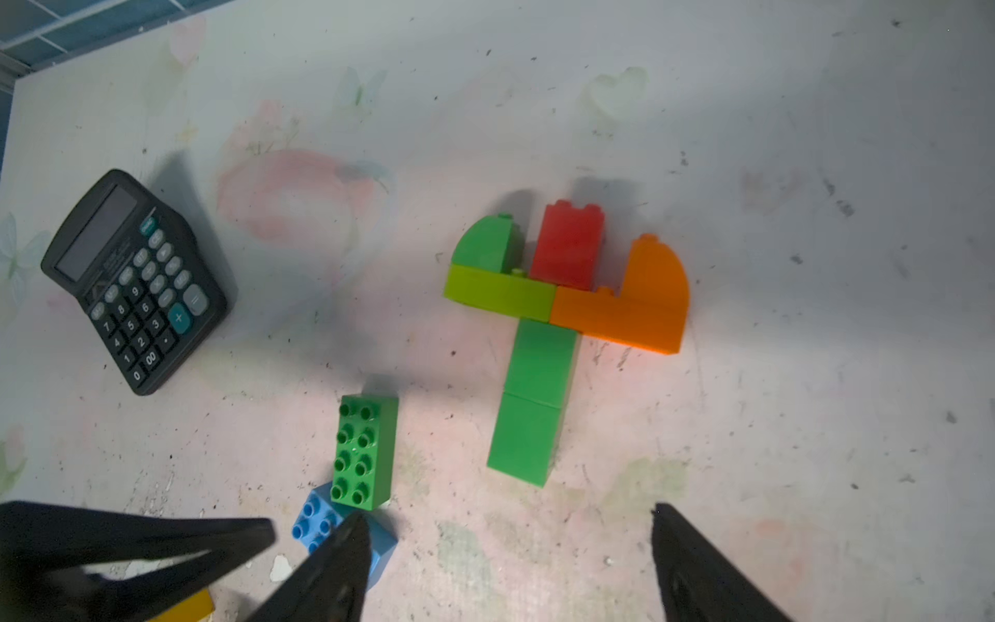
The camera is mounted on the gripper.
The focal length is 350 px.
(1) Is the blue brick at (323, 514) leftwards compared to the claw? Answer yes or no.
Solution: Yes
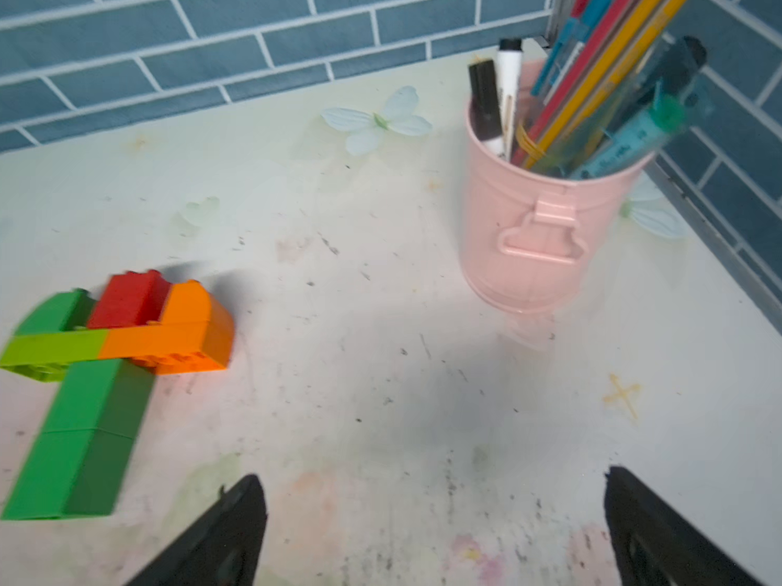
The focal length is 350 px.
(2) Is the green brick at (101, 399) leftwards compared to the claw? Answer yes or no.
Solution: Yes
